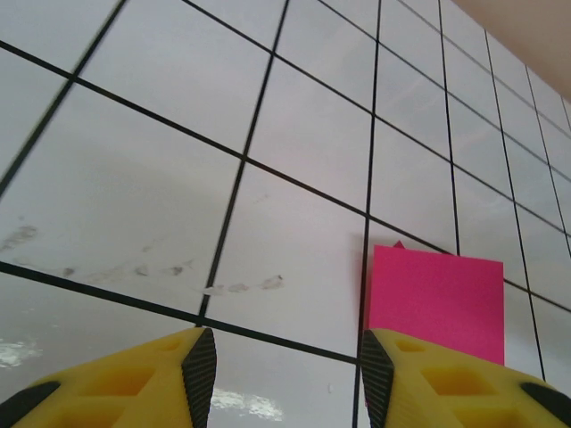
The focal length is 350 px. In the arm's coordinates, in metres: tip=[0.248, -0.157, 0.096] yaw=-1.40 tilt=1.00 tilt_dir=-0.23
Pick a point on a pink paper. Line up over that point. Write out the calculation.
Pink paper: pixel (442, 299)
Going straight down, the gripper lands at: (188, 356)
Error right in the image ≈ 0.165 m
Error up in the image ≈ 0.040 m
Image right, in the arm's axes = (cos(yaw), sin(yaw)) = (cos(-1.40), sin(-1.40)) = (0.170, -0.985)
Image up, in the arm's axes = (-sin(yaw), cos(yaw)) = (0.985, 0.170)
Move = error right · image right + error up · image up = 0.165 · (0.170, -0.985) + 0.040 · (0.985, 0.170) = (0.067, -0.156) m
New position = tip + move = (0.248, -0.157) + (0.067, -0.156) = (0.315, -0.313) m
Distance to move = √(0.067² + (-0.156)²) = 0.170 m
Lined up before the move (within 0.02 m)? 0.170 ≥ 0.02, so no
